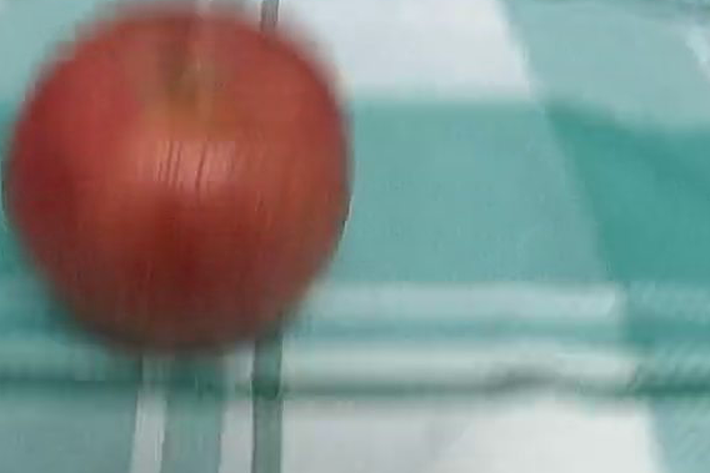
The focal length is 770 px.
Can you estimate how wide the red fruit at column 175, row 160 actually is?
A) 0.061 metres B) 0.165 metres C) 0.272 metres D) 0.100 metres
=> A
